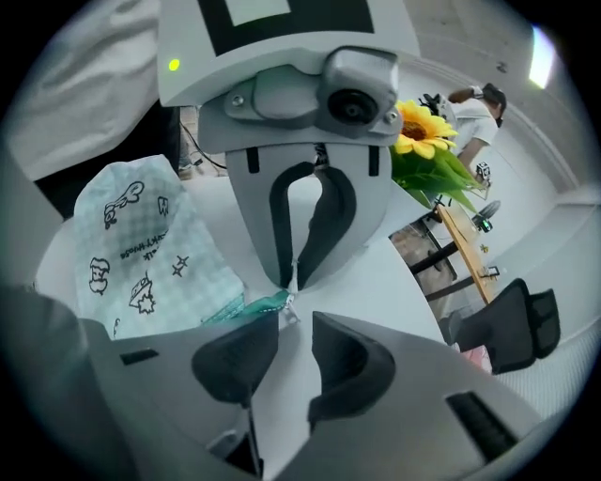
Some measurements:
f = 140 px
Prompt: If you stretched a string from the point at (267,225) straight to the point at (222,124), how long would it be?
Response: 7.2 centimeters

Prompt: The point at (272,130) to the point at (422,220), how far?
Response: 312.4 centimeters

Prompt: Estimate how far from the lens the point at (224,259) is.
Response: 11.3 centimeters

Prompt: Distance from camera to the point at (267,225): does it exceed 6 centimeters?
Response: Yes

